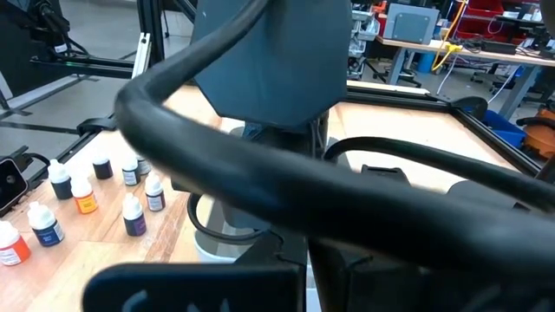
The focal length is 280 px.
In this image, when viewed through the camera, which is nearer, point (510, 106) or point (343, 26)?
point (343, 26)

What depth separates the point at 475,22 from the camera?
135.62 inches

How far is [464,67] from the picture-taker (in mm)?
4193

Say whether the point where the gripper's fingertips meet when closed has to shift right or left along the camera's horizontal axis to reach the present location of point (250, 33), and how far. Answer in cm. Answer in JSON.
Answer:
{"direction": "left", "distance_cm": 2.1}

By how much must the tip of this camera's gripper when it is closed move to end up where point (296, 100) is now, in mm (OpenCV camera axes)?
(-4, -42, 4)

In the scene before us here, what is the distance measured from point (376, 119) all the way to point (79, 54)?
723 millimetres

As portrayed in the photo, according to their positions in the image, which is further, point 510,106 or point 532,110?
point 532,110

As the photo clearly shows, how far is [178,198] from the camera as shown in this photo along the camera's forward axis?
1.127 ft

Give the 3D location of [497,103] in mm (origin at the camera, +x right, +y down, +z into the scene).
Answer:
(2377, -588, 3029)

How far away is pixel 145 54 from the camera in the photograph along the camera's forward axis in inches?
23.23

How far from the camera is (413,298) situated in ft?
0.123

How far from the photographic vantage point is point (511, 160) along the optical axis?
515 millimetres

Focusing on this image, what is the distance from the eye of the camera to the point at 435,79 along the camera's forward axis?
3.495 metres

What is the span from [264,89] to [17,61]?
9.913 feet

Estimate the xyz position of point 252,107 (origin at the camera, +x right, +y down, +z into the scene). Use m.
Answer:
(-0.011, -0.021, 0.116)

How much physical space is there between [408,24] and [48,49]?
2132 mm

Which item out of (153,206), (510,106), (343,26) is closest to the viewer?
(343,26)

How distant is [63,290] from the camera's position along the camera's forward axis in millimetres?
237

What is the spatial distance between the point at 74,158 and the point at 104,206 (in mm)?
123

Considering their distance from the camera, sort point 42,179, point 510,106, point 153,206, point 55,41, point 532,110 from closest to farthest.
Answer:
point 153,206 < point 42,179 < point 55,41 < point 510,106 < point 532,110

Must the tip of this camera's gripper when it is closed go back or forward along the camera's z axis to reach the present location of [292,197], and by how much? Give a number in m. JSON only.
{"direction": "back", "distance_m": 0.066}

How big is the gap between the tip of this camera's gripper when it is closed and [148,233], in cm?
24.7

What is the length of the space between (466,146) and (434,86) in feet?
10.936

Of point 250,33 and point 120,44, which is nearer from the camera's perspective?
point 250,33

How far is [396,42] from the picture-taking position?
2.028 metres

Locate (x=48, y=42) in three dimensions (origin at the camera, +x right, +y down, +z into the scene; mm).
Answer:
(-514, -255, 620)

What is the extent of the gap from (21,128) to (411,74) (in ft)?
12.563
